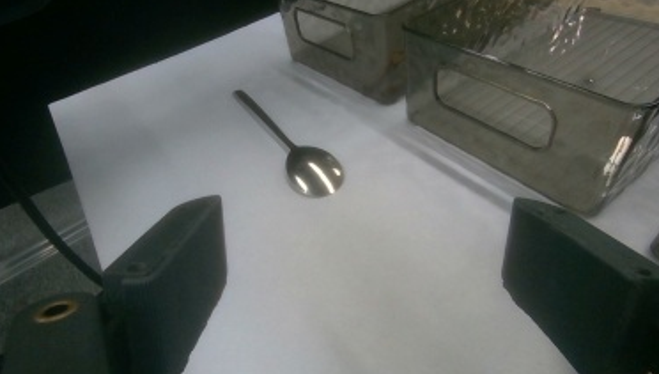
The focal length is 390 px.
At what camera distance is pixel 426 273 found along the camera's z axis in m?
0.21

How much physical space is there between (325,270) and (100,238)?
0.17 meters

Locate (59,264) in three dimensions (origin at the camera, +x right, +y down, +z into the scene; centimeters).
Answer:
(-82.6, 23.9, 116.5)

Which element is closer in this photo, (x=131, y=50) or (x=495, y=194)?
(x=495, y=194)

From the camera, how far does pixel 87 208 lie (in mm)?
293

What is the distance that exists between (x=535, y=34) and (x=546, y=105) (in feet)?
0.70

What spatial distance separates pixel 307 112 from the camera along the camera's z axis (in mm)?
341

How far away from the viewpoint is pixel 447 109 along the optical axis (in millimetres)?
263

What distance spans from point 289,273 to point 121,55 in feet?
3.75

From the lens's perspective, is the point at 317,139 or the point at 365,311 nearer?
the point at 365,311

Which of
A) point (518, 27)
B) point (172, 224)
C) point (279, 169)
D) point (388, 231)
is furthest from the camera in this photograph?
point (518, 27)

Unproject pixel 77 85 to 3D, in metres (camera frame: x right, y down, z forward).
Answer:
(-0.733, -0.293, 1.115)

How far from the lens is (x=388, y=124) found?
310 millimetres

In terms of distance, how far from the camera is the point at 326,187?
0.886 ft

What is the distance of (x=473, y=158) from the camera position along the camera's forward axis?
26.8cm

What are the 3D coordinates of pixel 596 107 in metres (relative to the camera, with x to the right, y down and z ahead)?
(0.123, -0.037, 0.178)

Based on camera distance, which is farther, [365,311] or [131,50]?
[131,50]

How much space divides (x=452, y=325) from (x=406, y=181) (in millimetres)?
104

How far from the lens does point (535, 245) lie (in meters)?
0.09

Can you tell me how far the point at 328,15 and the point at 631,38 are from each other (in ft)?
0.89

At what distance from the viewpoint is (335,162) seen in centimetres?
28.4

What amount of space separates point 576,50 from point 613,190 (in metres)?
0.19

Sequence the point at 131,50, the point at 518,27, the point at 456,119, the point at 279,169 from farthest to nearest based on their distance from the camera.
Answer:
the point at 131,50, the point at 518,27, the point at 279,169, the point at 456,119
